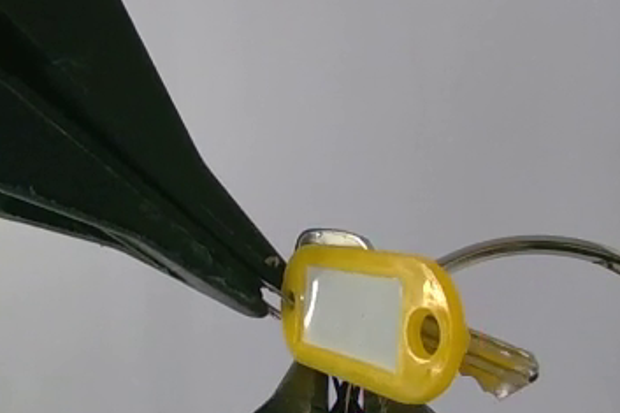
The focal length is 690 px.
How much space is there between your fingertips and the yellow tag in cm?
4.6 centimeters

